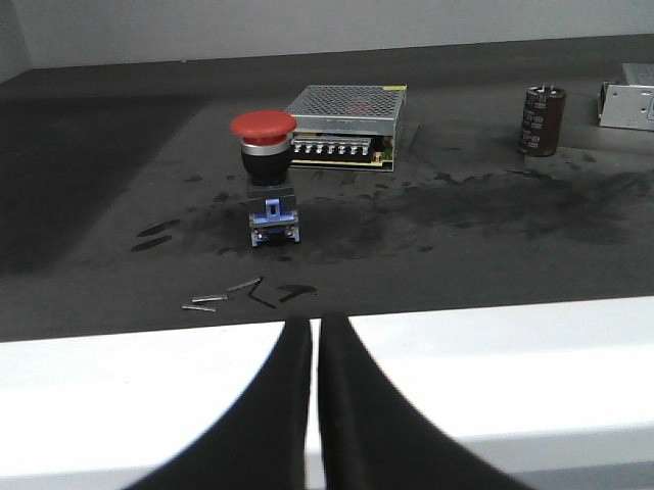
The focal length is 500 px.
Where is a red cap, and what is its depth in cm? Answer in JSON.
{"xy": [262, 128], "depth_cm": 28.4}
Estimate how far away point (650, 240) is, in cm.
30.3
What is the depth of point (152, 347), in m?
0.21
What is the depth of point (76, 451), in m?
0.17
